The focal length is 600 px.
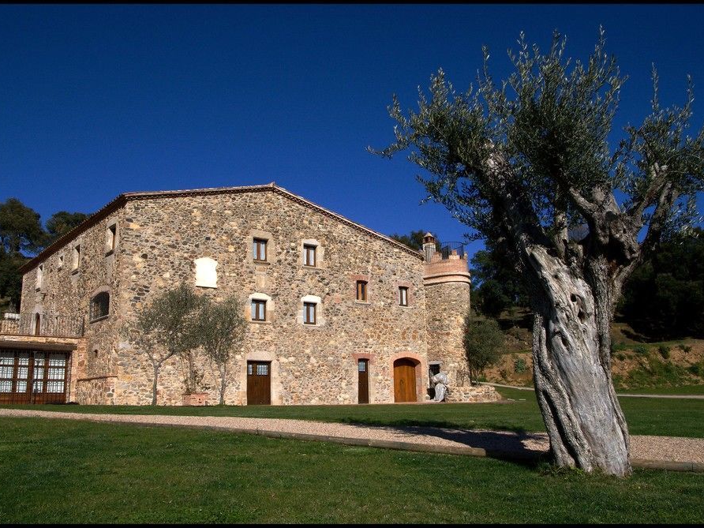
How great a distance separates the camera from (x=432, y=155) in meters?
9.55

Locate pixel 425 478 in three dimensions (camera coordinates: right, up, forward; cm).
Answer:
(89, -261, 735)

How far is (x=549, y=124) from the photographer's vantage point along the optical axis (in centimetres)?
811

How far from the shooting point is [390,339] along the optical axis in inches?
1120

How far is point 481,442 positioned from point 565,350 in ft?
9.30

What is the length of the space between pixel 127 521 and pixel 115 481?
5.63ft

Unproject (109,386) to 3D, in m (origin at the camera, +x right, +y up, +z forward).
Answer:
(-8.50, -4.28, 21.05)

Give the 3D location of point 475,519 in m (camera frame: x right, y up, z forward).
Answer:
(1.15, -2.38, 5.63)

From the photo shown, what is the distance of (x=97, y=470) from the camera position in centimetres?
756

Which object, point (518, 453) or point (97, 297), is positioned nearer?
point (518, 453)

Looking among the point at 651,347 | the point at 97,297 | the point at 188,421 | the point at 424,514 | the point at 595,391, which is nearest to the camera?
the point at 424,514

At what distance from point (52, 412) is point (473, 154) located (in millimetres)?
12670

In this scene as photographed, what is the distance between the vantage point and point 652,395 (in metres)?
27.7

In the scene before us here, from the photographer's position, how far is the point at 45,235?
2297 inches

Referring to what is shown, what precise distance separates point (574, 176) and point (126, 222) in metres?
18.1

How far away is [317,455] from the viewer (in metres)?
8.78

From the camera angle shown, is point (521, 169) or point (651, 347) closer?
point (521, 169)

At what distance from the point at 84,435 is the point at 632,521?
877 centimetres

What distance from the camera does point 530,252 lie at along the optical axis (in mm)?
8166

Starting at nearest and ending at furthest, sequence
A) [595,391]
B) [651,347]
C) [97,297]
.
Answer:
1. [595,391]
2. [97,297]
3. [651,347]

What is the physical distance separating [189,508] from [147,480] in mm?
1462

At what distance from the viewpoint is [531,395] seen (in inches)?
1173

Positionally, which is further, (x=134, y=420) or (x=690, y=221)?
(x=134, y=420)
